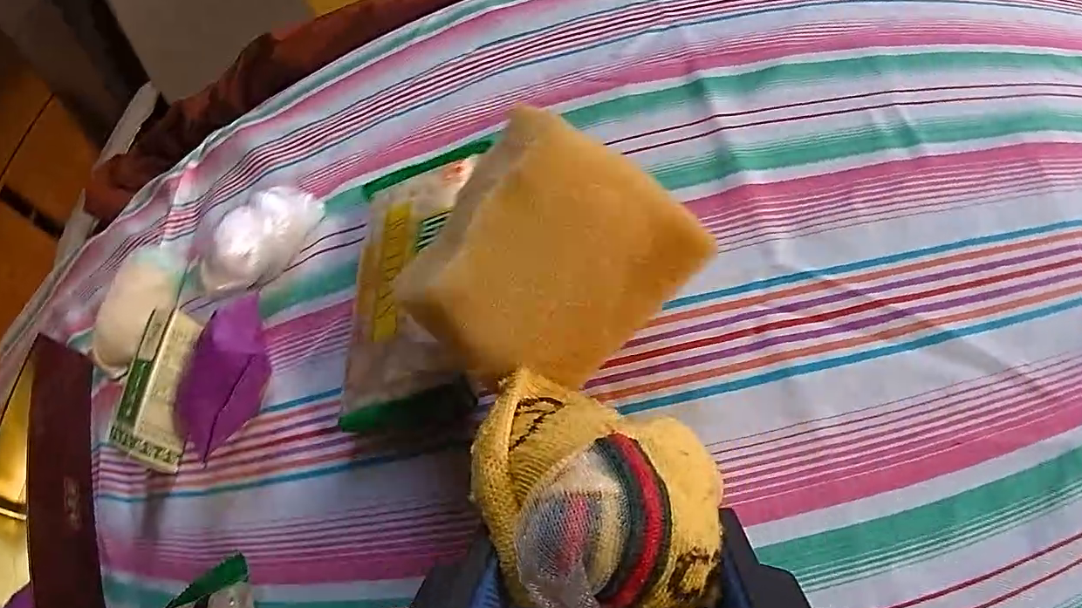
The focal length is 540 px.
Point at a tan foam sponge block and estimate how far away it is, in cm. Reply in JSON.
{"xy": [559, 248], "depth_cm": 12.9}
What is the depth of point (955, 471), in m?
0.128
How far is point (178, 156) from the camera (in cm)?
38.3
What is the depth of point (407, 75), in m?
0.251
